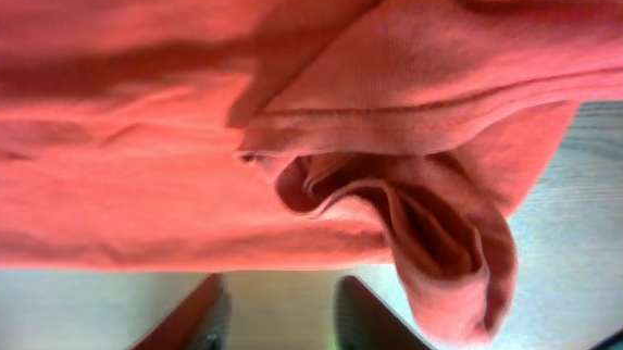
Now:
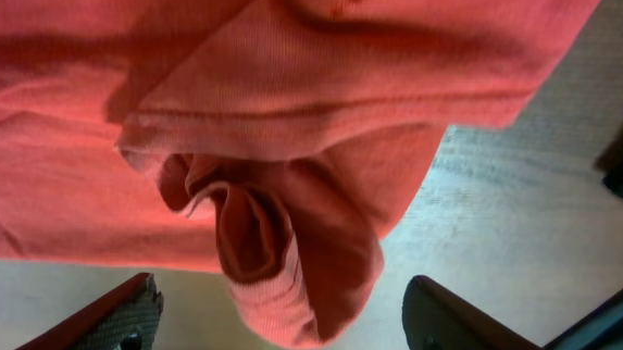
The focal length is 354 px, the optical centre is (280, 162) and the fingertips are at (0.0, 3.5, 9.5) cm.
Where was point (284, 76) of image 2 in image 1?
[446, 64]
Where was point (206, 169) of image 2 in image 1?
[330, 168]
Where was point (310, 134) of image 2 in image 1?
[465, 122]
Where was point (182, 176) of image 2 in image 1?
[299, 177]
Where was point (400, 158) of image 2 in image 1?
[530, 140]
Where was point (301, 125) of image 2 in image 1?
[457, 114]
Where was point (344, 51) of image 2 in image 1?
[511, 32]
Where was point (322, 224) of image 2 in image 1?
[462, 214]
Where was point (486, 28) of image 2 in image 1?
out of view
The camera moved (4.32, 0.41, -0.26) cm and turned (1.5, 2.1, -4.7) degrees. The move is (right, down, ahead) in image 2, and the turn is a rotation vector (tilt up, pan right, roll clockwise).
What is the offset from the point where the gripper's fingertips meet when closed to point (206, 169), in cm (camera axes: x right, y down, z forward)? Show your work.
Match in image 1: (330, 168)
Lens distortion: small
Without the rotation = (330, 168) rotated by (-1.5, -2.1, 4.7) degrees = (316, 181)
Disparity in x = 316 - 206 = 110 px
Pixels from centre = 316 - 280 = 36 px
Depth = (focal length * move right - pixels from centre * move ahead) / disparity = (354 * 4.32 - 36 * (-0.26)) / 110 = (1529.28 - (-9.36)) / 110 = 1538.64 / 110 = 14.0 cm
Right of the camera = (x - centre x) * depth / focal length = (206 - 280) * 14.0 / 354 = -2.9 cm
Down from the camera = (y - centre y) * depth / focal length = (169 - 162) * 14.0 / 354 = 0.3 cm
From the fingertips = (right, down, depth) - fingertips = (-2.9, 0.3, 14.0) - (0.0, 3.5, 9.5) = (-2.9, -3.2, 4.5) cm
If I closed now, would that point be between the fingertips? no
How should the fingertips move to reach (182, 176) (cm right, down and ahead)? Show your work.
Match in image 1: (299, 177)
Lens distortion: small
Without the rotation = (299, 177) rotated by (-1.5, -2.1, 4.7) degrees = (284, 187)
Disparity in x = 284 - 182 = 102 px
Pixels from centre = 284 - 280 = 4 px
Depth = (focal length * move right - pixels from centre * move ahead) / disparity = (354 * 4.32 - 4 * (-0.26)) / 102 = (1529.28 - (-1.04)) / 102 = 1530.32 / 102 = 15.0 cm
Right of the camera = (x - centre x) * depth / focal length = (182 - 280) * 15.0 / 354 = -4.2 cm
Down from the camera = (y - centre y) * depth / focal length = (176 - 162) * 15.0 / 354 = 0.6 cm
From the fingertips = (right, down, depth) - fingertips = (-4.2, 0.6, 15.0) - (0.0, 3.5, 9.5) = (-4.2, -2.9, 5.5) cm
If I closed now, would that point be between the fingertips? no
